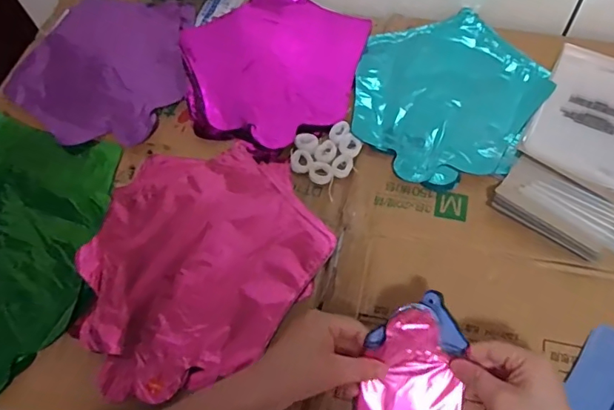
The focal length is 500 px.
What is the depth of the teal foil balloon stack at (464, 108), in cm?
59.0
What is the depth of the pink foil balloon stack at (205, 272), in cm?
50.5
